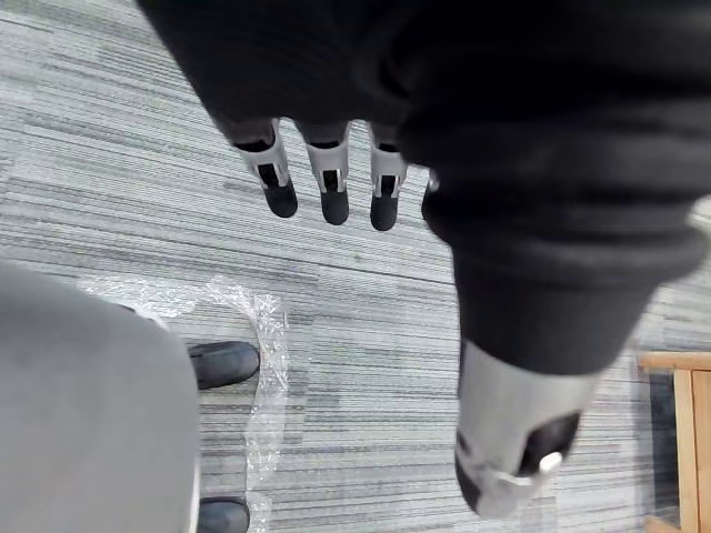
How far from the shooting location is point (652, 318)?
3.025 feet

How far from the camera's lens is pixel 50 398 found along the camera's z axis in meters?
0.133

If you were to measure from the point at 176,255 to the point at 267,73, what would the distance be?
53.8 centimetres

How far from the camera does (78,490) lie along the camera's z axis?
131mm

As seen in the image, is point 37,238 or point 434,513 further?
point 434,513

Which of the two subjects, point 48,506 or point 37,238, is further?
point 37,238

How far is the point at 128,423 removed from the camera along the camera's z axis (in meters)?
0.159

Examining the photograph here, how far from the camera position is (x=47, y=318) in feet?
0.494

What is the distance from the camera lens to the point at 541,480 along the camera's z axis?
0.063m

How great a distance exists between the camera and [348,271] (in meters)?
0.620

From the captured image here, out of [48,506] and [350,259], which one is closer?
[48,506]

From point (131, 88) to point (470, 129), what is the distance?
70.7 cm

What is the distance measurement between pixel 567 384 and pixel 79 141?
0.690m

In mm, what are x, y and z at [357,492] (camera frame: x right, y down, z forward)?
(-12, 367, 569)

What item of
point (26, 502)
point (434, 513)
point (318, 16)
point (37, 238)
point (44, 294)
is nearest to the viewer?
point (318, 16)

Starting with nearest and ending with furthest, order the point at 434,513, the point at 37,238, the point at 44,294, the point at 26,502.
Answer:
1. the point at 26,502
2. the point at 44,294
3. the point at 37,238
4. the point at 434,513

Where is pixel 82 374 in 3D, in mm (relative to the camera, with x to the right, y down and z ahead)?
(-126, 44, 149)

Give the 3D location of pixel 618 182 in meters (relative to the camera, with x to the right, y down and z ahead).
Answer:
(0.027, -0.010, 0.036)

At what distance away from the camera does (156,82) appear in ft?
1.844

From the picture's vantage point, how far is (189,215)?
1.778 ft

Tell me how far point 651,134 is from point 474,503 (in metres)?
0.077

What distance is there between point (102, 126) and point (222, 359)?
0.414 m

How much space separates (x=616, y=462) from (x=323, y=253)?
34.30 inches
